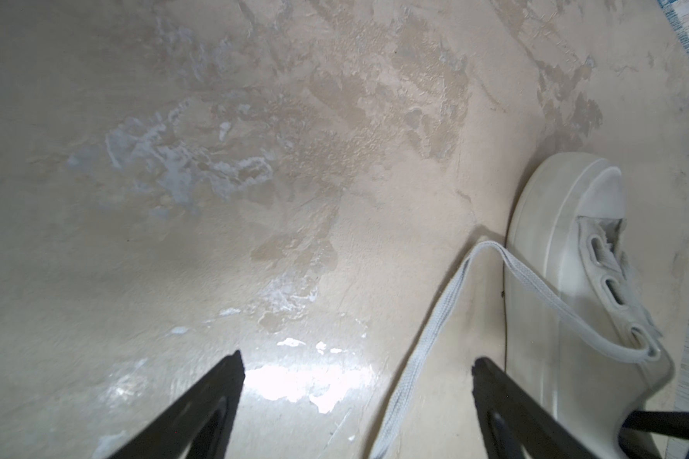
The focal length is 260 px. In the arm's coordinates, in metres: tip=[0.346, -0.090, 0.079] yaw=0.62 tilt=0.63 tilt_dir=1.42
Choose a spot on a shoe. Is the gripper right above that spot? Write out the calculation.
Shoe: pixel (566, 227)
Spot straight below the gripper: (303, 314)
Error right in the image ≈ 0.184 m
Error up in the image ≈ 0.044 m
Image right, in the arm's axes = (cos(yaw), sin(yaw)) = (cos(0.62), sin(0.62)) = (0.814, 0.581)
Image up, in the arm's axes = (-sin(yaw), cos(yaw)) = (-0.581, 0.814)
Move = error right × image right + error up × image up = 0.184 × (0.814, 0.581) + 0.044 × (-0.581, 0.814) = (0.124, 0.143) m
Target = tip + move = (0.346, -0.090) + (0.124, 0.143) = (0.470, 0.053) m
Length of the move = √(0.124² + 0.143²) = 0.189 m
Lined up (within 0.02 m)? 0.189 ≥ 0.02, so no
